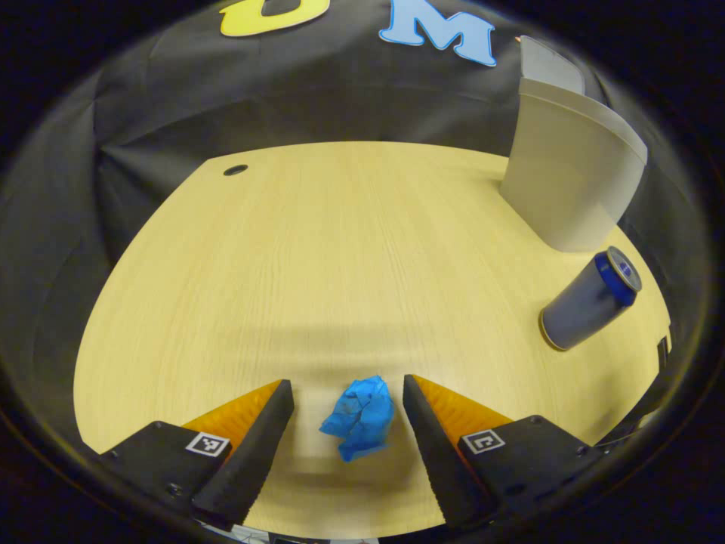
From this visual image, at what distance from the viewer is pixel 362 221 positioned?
307 millimetres

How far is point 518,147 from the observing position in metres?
0.29

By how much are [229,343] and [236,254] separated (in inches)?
5.04

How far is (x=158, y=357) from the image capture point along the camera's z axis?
0.537 feet

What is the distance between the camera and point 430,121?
1.636ft

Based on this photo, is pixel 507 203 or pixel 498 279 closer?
pixel 498 279

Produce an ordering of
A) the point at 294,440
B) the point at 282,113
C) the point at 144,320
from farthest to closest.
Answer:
the point at 282,113, the point at 144,320, the point at 294,440

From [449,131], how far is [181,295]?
2.319 ft

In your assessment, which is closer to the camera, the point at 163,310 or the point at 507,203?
the point at 163,310

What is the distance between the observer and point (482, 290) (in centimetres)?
23.6

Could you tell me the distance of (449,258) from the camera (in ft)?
0.88

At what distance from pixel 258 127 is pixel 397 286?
57.1 cm

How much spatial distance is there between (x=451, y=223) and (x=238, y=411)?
328 millimetres

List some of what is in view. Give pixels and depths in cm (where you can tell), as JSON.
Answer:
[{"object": "crumpled paper", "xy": [359, 416]}, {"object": "bin", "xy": [569, 185]}, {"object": "can", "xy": [587, 300]}, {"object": "desk", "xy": [331, 249], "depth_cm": 27.0}]

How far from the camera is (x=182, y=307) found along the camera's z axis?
206 mm

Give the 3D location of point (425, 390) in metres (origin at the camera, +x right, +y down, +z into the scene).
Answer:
(0.037, 0.076, 0.120)

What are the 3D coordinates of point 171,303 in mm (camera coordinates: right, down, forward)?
(-216, 39, 209)

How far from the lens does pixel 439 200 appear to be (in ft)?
1.16
